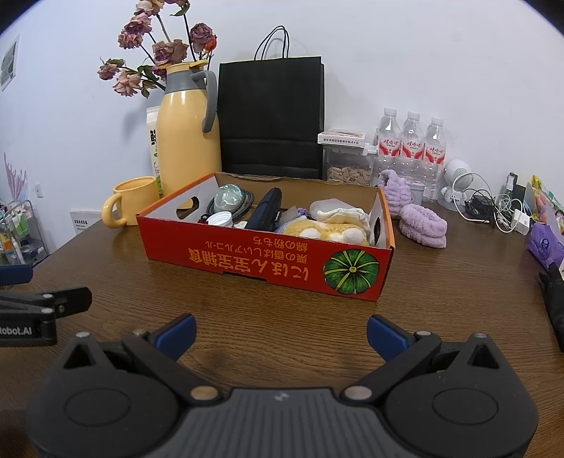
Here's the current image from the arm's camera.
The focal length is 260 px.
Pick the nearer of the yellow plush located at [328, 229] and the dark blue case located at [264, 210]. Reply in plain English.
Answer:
Measured from the camera, the closer of the yellow plush located at [328, 229] and the dark blue case located at [264, 210] is the yellow plush.
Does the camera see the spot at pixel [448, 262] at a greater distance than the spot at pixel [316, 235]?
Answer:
Yes
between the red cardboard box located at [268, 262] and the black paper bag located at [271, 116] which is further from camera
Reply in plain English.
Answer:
As for the red cardboard box located at [268, 262] and the black paper bag located at [271, 116], the farther away is the black paper bag.
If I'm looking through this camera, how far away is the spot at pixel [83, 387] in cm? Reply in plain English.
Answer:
The image puts the spot at pixel [83, 387] at a depth of 4.5 centimetres.
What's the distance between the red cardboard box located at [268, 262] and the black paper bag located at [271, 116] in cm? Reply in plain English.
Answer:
The distance of the red cardboard box located at [268, 262] from the black paper bag located at [271, 116] is about 40.6 centimetres.
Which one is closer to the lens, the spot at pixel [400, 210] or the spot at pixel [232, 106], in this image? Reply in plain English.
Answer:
Checking the spot at pixel [400, 210] against the spot at pixel [232, 106], the one with less depth is the spot at pixel [400, 210].
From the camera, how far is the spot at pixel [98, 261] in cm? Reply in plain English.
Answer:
The distance between the lens and the spot at pixel [98, 261] is 34.9 centimetres.
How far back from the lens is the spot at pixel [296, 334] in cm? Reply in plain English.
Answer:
Seen from the camera, the spot at pixel [296, 334] lies at a depth of 24.4 centimetres.
